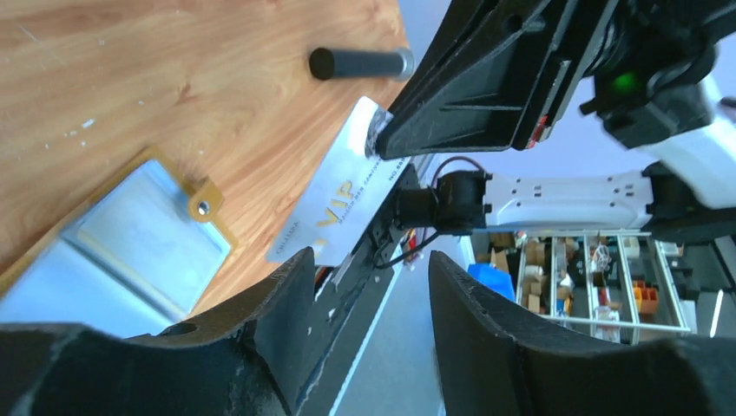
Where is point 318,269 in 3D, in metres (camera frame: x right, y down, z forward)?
(-0.065, 0.068, 0.439)

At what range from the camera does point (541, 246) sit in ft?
16.73

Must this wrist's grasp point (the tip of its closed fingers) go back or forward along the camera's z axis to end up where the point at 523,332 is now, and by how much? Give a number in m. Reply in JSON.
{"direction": "back", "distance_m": 0.077}

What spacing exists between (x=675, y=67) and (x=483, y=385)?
26.5cm

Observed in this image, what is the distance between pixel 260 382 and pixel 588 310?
16.937ft

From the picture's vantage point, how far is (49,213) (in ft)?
0.68

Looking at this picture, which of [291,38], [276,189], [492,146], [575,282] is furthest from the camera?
[575,282]

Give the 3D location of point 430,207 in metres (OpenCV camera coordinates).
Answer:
(0.081, -0.006, 0.556)

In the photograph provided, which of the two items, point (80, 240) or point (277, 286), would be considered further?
point (80, 240)

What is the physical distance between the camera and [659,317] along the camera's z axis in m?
4.20

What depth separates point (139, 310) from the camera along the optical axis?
23.8 centimetres

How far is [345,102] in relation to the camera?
19.28 inches

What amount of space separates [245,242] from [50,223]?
0.466ft

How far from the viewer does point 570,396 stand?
4.9 centimetres

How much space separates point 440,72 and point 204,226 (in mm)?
209

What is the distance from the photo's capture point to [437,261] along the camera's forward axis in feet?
0.42

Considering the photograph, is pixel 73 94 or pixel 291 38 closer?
pixel 73 94

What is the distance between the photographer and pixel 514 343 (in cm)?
6.2

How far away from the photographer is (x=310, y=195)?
0.18 metres

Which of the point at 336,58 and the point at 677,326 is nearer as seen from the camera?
the point at 336,58

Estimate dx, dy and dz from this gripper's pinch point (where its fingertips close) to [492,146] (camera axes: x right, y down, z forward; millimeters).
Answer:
(65, -53, 54)

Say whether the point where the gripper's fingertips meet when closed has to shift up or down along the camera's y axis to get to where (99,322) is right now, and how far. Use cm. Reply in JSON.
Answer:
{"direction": "down", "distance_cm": 4.6}

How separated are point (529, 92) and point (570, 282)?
5.17 meters

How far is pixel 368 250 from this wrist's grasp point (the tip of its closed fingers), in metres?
0.38

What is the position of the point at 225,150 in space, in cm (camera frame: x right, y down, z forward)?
(-12.7, -5.2, 31.7)

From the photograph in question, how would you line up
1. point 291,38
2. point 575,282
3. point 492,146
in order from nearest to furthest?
1. point 492,146
2. point 291,38
3. point 575,282

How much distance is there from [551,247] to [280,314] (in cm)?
553.0
